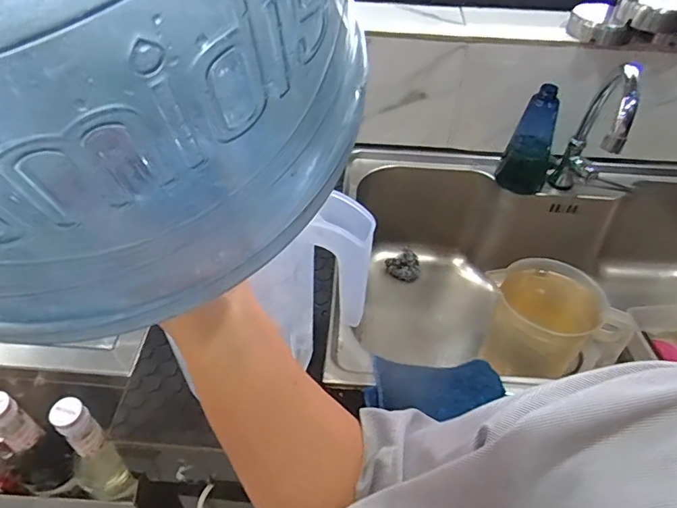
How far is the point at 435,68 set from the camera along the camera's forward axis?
840mm

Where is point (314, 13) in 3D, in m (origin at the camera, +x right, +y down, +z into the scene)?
(-0.008, -0.078, 0.165)

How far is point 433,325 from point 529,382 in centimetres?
34.2

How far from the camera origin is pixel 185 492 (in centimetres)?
61.0

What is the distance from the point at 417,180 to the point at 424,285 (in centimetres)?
21.2

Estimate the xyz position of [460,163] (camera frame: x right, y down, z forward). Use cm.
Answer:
(22.3, -16.5, 92.7)

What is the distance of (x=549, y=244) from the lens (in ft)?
3.31

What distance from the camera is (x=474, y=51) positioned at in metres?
0.82

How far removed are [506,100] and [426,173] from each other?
0.592ft

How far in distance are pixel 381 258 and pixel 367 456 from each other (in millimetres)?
669

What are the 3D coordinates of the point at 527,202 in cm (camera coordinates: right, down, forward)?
(34.0, -9.3, 91.6)

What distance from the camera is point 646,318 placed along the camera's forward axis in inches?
36.02

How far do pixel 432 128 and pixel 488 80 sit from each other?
12.5cm

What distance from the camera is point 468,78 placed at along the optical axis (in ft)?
2.81

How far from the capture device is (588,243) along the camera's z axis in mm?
1004

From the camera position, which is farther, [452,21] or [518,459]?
[452,21]

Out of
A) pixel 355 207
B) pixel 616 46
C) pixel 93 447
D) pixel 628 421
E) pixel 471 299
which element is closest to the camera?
pixel 628 421

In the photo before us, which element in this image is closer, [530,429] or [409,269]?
[530,429]

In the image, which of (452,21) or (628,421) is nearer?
(628,421)

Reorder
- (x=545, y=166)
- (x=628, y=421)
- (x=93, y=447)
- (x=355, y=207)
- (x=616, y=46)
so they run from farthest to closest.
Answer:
(x=545, y=166) > (x=616, y=46) > (x=93, y=447) > (x=355, y=207) > (x=628, y=421)

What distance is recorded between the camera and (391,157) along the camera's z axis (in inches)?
36.39

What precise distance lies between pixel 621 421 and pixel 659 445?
1.8 cm

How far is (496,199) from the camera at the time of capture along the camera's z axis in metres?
0.95
